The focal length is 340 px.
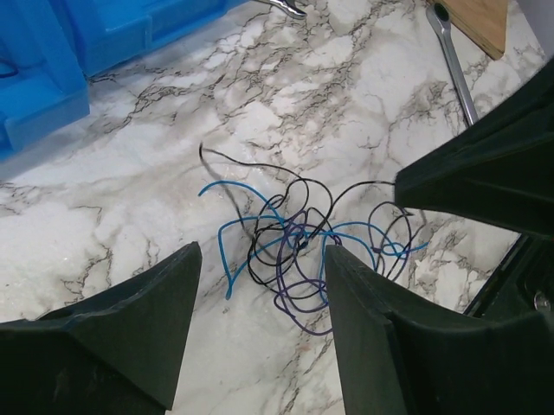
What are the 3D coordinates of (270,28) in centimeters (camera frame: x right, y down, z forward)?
(-0.8, -16.5, 30.4)

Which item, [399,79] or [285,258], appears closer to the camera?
[285,258]

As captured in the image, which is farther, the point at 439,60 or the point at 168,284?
the point at 439,60

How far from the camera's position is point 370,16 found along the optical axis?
1.217 ft

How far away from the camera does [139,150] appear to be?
229 mm

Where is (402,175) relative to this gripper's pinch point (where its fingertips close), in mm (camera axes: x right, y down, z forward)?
(75, -39, 40)

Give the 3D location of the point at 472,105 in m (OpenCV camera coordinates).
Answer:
(0.237, -0.131, 0.413)

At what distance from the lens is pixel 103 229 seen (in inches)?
8.23

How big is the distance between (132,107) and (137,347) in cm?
19.7

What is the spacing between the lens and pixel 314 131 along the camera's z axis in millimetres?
301

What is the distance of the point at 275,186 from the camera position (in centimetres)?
27.1

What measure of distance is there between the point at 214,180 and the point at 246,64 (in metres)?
0.108

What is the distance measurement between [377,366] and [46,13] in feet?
0.587

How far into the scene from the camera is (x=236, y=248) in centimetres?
24.5

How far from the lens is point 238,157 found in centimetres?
26.2

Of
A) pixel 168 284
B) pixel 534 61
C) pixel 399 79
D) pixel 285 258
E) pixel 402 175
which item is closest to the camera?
pixel 168 284

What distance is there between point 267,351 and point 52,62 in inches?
8.28

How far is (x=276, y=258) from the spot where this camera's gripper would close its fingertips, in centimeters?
11.0

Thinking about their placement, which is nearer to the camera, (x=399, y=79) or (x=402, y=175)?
(x=402, y=175)

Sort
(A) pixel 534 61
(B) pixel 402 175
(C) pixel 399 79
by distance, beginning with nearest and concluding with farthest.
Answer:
(B) pixel 402 175 → (C) pixel 399 79 → (A) pixel 534 61

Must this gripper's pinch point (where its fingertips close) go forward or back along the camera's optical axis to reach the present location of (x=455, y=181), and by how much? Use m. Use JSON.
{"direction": "forward", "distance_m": 0.020}

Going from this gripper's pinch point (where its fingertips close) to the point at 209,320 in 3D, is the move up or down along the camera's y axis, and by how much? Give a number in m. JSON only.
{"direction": "down", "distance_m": 0.054}

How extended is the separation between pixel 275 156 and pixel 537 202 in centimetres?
17.6

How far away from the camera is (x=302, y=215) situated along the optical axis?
0.906 ft

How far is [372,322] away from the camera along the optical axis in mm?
78

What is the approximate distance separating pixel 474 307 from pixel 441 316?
13.01 inches

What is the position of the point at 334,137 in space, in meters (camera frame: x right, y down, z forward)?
(0.050, -0.067, 0.310)
